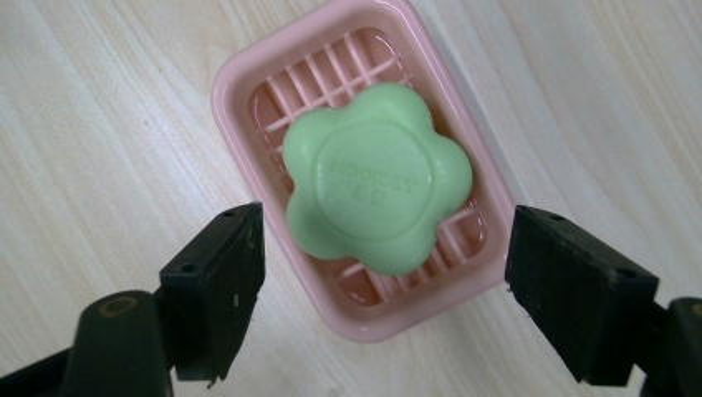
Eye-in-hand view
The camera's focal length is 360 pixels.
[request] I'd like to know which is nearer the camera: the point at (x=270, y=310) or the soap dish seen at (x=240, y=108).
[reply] The soap dish seen at (x=240, y=108).
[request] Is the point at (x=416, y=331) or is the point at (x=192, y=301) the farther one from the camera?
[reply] The point at (x=416, y=331).
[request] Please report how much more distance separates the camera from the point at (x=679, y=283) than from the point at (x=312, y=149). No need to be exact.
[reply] About 4 cm.
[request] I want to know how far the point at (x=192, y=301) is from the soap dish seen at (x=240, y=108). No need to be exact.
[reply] About 9 cm.
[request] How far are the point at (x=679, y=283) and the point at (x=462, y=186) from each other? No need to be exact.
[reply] About 13 cm.
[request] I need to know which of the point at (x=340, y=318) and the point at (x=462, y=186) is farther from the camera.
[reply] The point at (x=340, y=318).
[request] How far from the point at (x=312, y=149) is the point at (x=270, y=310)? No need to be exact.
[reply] About 9 cm.
